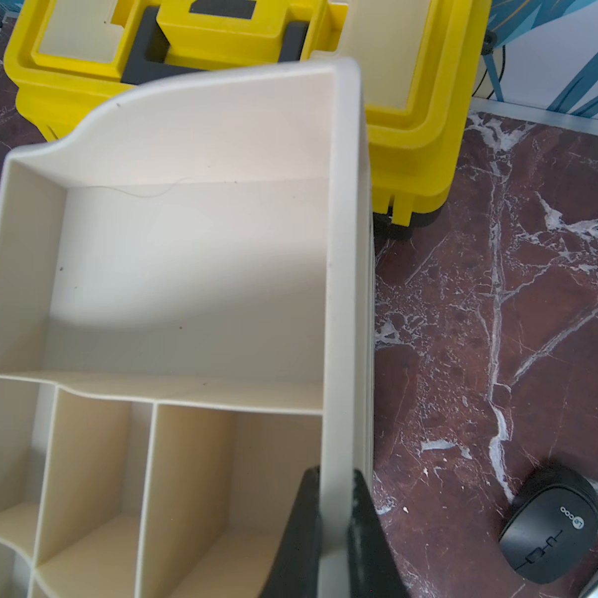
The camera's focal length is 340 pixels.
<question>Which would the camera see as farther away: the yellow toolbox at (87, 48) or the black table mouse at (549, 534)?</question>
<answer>The black table mouse</answer>
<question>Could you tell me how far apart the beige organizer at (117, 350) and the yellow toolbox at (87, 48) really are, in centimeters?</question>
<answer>Approx. 23.0 cm</answer>
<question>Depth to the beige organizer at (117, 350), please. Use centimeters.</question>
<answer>Approx. 16.0 cm</answer>
